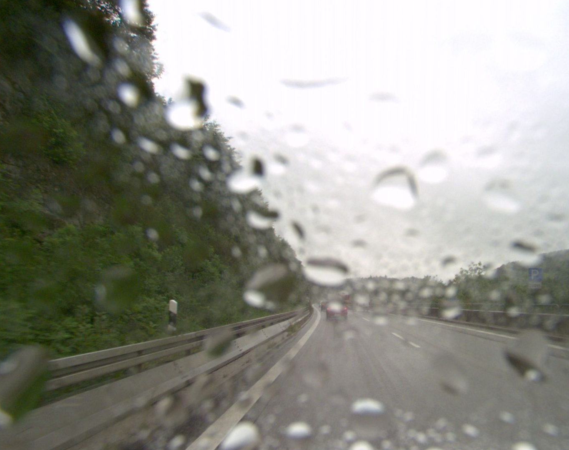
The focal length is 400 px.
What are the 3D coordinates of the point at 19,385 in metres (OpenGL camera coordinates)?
(-2.49, -1.53, -4.04)

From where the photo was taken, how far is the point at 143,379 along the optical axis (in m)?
6.09

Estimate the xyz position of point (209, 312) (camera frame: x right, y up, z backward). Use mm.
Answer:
(-2643, -3198, -14893)

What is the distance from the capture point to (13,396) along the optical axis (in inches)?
151

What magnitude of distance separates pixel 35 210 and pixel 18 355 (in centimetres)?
946

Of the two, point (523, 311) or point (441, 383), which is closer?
point (441, 383)

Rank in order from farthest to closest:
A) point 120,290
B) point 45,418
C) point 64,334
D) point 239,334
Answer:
point 239,334 > point 120,290 > point 64,334 > point 45,418

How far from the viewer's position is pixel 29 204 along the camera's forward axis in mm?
12492

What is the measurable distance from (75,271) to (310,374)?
5.73 metres

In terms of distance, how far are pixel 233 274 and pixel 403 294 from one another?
37.7 metres

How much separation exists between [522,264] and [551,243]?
143 centimetres

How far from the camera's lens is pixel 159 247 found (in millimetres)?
20943

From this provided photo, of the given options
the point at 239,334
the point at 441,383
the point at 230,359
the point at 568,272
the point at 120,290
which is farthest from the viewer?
the point at 568,272

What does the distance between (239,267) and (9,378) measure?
33.2 m

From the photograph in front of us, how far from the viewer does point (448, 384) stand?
21.1ft

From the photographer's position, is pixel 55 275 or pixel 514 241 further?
pixel 514 241

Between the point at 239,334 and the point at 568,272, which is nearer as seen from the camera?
the point at 239,334

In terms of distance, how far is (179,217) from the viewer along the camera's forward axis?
25071 millimetres

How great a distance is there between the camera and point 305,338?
1650 cm

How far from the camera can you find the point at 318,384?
6.99m

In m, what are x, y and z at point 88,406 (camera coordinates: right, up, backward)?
(-2.23, -2.07, -4.73)

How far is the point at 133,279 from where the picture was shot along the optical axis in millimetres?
12640

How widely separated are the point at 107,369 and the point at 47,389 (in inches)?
41.6
